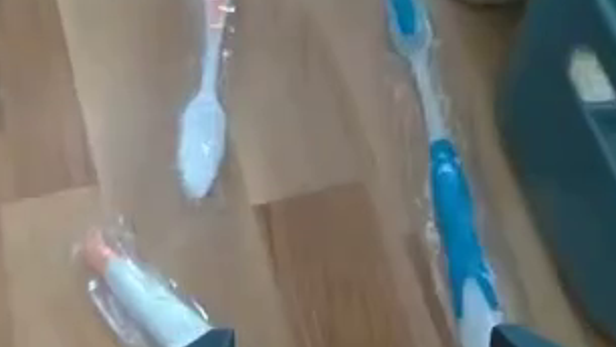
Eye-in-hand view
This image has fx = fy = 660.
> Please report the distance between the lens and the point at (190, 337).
7.1 in.
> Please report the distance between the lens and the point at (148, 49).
8.9 in.
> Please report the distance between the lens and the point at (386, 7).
9.4 in.
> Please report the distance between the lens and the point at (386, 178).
8.6 in.
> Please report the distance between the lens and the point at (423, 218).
8.4 in.
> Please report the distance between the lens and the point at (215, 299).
7.5 in.
